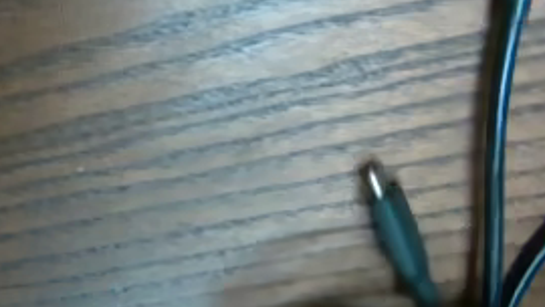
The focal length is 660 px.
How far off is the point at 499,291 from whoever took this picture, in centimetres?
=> 19.6
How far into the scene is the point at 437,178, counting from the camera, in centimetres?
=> 18.4
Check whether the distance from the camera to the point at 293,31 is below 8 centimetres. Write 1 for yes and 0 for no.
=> 0
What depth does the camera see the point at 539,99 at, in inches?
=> 7.3
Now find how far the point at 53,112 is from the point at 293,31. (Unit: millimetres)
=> 61
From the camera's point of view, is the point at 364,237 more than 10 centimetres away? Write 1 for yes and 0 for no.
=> 1
